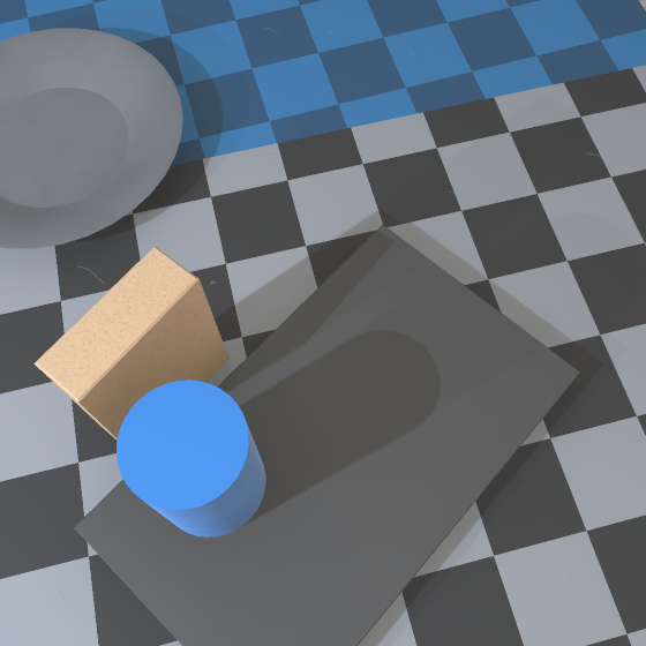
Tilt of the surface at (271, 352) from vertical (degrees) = 90
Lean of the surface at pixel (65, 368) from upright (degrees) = 90
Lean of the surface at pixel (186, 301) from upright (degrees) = 1
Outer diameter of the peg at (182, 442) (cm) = 4.5
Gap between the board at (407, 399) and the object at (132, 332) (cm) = 0.6
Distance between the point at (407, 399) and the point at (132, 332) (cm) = 12.4
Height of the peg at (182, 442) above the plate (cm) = 6.3
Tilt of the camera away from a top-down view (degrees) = 24
